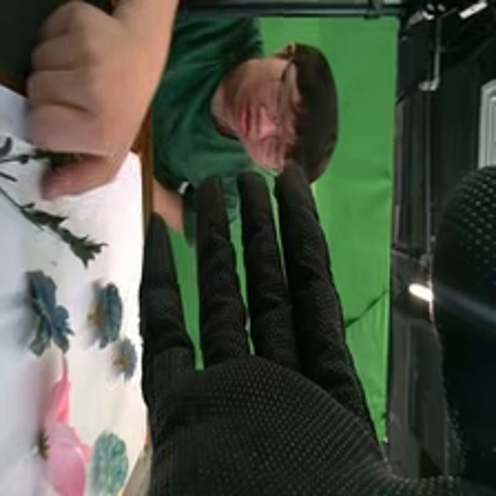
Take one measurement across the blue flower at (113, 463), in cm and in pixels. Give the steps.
True size ≈ 3.9 cm
Opposite edges: (94, 463), (127, 463)
Size in pixels = 127 − 94 = 33 px
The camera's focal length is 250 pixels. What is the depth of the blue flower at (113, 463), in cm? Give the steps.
Distance = focal length × true size / size in pixels = 250 × 3.9 / 33 = 29.5 cm
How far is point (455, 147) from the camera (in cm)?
265.5
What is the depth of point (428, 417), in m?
2.755
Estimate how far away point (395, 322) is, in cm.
306.3
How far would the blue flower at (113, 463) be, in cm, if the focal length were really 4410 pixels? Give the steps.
Distance = focal length × true size / size in pixels = 4410 × 3.9 / 33 = 521.2 cm
